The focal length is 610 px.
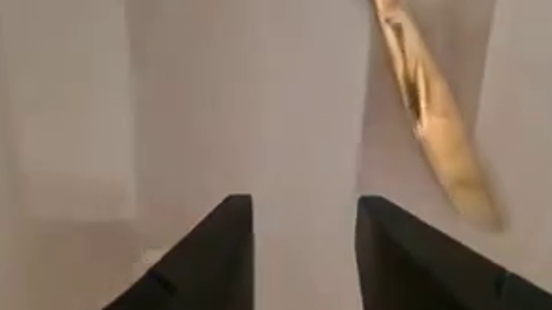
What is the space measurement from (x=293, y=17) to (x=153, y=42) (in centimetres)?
5.5

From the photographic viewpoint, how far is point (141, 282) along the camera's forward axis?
7.1 cm

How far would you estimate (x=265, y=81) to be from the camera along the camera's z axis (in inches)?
9.55

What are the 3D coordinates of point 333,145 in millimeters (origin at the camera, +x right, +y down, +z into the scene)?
(24, -4, 258)

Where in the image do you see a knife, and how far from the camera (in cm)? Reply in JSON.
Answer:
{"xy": [393, 15], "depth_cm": 23.5}

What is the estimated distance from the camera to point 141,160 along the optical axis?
253 millimetres

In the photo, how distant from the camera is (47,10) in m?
0.22

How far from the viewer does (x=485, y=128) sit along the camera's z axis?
26.2 cm

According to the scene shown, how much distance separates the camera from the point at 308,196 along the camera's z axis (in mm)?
269

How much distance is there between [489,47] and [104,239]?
18.1 cm

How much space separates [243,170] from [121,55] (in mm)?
70

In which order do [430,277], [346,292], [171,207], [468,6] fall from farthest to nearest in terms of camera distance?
[346,292]
[171,207]
[468,6]
[430,277]

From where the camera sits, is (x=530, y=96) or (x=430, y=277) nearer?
(x=430, y=277)

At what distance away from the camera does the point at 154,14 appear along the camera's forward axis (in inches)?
8.90

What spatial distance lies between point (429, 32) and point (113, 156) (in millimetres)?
137

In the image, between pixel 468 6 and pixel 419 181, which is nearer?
pixel 468 6

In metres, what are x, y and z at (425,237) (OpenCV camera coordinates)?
(0.020, 0.011, 0.086)

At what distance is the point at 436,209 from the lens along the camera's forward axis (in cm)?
27.8
